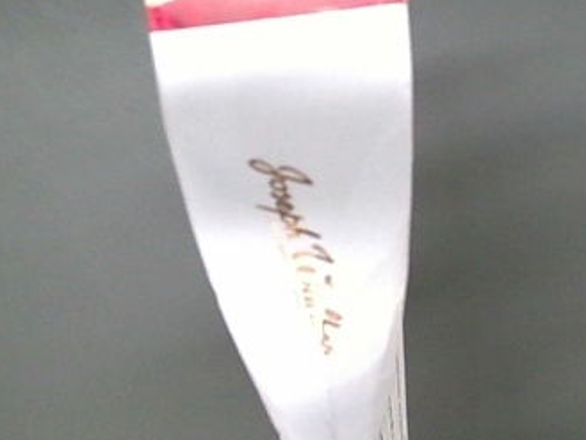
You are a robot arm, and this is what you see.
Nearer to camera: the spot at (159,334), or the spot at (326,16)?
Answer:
The spot at (326,16)
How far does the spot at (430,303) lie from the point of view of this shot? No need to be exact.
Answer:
Approx. 40cm
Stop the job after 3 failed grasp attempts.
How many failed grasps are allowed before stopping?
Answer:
3 failed attempts
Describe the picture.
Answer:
A white object with a red top edge and gold-brown cursive lettering stands out against a plain grey background.
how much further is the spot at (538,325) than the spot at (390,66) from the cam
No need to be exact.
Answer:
Approx. 29cm
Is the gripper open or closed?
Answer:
Can't tell, no gripper visible
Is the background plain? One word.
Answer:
Yes
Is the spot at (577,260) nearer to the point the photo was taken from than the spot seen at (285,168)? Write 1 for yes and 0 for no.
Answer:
0
